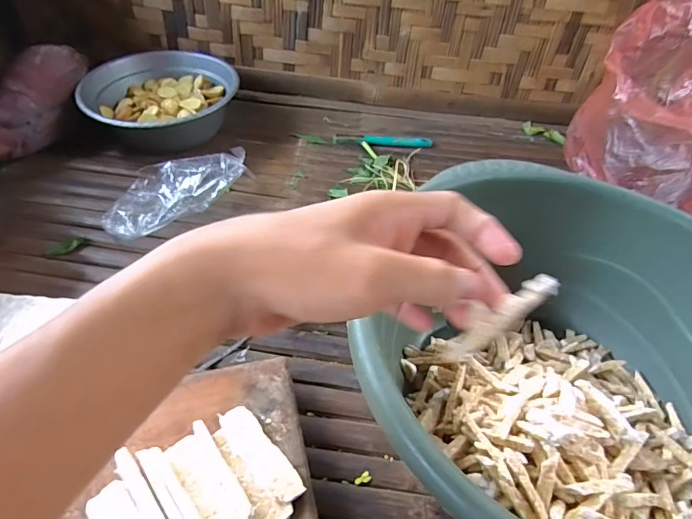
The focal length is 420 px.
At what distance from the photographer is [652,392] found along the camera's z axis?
1.318 ft

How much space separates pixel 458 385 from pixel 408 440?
0.421ft

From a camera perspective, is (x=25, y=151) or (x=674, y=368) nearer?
(x=674, y=368)

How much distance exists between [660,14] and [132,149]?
32.14 inches

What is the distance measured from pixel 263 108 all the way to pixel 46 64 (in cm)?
33.5

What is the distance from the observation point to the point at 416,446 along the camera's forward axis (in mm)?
243

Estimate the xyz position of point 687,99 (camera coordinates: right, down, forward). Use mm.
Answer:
(488, -229, 599)

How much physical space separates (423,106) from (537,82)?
7.84 inches

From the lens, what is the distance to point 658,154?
0.539 meters

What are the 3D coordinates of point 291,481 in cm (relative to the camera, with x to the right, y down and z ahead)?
(-4.2, 16.8, 31.8)

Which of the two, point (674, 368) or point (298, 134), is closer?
point (674, 368)

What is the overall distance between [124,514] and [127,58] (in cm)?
69.4

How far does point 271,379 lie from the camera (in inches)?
15.34

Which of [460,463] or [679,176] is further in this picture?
[679,176]

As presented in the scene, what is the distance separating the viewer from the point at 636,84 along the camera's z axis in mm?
632

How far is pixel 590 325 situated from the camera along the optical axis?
1.494ft

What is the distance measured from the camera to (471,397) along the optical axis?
0.337m

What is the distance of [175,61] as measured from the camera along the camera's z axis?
724mm

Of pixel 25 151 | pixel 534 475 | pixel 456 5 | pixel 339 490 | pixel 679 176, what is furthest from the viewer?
pixel 456 5

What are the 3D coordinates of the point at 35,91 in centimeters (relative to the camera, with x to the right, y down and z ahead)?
(-44.6, -24.2, 60.5)

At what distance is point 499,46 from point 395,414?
2.259 ft

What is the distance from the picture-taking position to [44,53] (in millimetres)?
629

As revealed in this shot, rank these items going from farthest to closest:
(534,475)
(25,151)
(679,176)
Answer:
(25,151) → (679,176) → (534,475)
